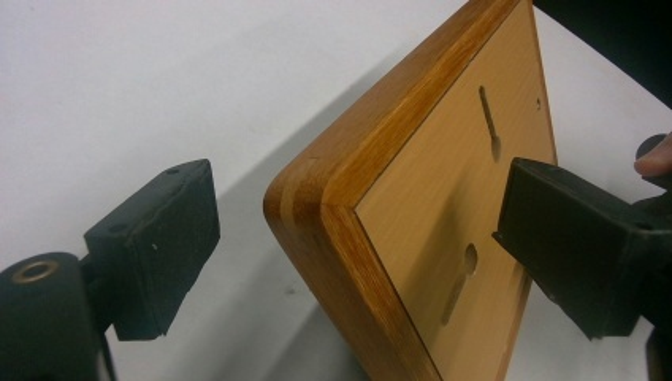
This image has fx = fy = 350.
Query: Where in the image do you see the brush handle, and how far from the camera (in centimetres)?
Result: not found
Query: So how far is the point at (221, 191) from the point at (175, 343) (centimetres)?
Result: 6.2 centimetres
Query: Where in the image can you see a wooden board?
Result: (431, 191)
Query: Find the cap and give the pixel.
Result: not in this picture
